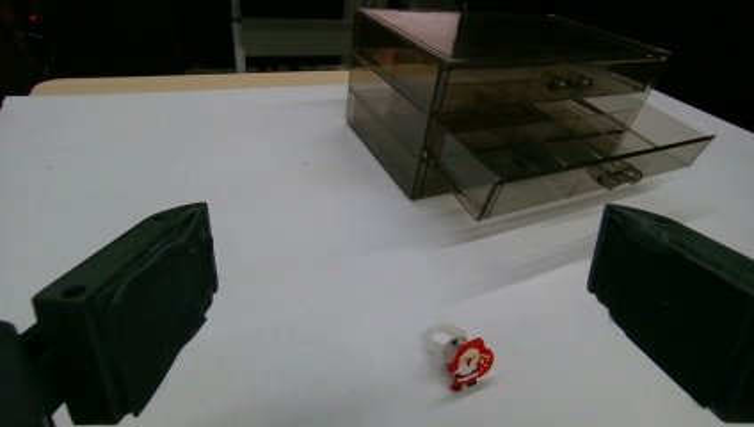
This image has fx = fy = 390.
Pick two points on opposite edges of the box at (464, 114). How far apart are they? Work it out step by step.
Physical span ~ 28.6 cm
Edges: (347, 110), (683, 123)
Span in pixels = sqrt((683 - 347)**2 + (123 - 110)**2) = 336 px
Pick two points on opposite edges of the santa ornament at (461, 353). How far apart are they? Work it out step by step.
Physical span ~ 3.3 cm
Edges: (445, 324), (476, 380)
Span in pixels = sqrt((476 - 445)**2 + (380 - 324)**2) = 64 px
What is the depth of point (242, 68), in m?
1.551
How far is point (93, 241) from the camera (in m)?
0.227
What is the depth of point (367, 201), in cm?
28.7
